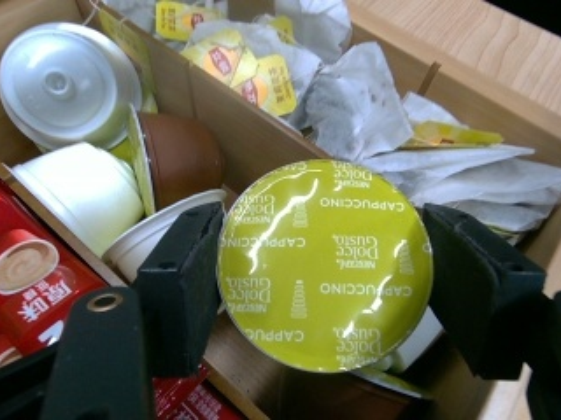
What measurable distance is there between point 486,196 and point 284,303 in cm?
8.4

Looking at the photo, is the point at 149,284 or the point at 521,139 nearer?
the point at 149,284

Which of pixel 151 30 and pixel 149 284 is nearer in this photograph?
pixel 149 284

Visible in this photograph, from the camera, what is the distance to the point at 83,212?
0.128 metres

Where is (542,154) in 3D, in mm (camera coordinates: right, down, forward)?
(100, -21, 143)

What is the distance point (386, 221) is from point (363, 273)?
13mm

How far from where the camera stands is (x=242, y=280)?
0.263ft

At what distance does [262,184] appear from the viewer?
0.088 m

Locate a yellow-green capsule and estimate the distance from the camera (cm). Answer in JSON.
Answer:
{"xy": [325, 263], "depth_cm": 8.0}

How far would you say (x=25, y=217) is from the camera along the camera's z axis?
0.342 ft

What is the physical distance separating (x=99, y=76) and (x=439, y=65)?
0.132 meters

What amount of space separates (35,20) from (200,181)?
0.314ft

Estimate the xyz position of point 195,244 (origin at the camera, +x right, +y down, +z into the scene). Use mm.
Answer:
(-17, 7, 75)

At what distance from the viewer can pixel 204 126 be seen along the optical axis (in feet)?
0.506

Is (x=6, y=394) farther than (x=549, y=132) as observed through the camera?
No

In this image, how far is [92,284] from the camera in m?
0.095

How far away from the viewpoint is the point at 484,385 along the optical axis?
95 mm

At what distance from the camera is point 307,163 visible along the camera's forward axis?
90 millimetres
